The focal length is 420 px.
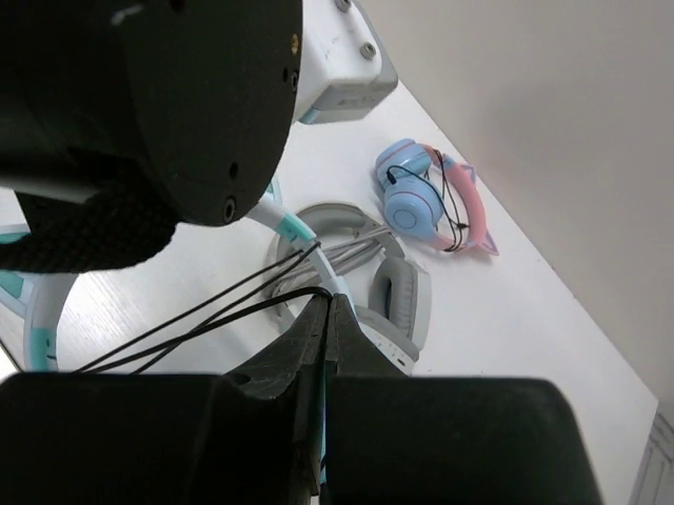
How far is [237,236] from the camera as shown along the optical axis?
1.624 feet

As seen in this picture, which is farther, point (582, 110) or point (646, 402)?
point (646, 402)

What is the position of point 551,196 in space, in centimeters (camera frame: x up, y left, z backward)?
(8.8, -34.1, -68.3)

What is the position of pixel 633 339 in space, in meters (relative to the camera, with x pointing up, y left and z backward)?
(-0.155, -0.494, -0.703)

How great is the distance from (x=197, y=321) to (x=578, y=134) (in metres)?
0.585

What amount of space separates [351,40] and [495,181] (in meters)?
0.656

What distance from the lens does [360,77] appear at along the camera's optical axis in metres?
0.142

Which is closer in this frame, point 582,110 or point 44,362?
point 44,362

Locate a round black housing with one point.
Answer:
(190, 95)

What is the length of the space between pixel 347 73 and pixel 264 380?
106mm

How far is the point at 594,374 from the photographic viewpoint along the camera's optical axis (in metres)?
0.681

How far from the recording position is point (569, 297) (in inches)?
28.86

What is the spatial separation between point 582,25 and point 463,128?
0.763 feet

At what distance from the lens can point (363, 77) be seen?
0.143 m

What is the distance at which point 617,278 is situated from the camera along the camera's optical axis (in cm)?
67.1

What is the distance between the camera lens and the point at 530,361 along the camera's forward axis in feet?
2.055

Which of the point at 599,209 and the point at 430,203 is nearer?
the point at 430,203

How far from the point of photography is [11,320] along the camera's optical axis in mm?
364
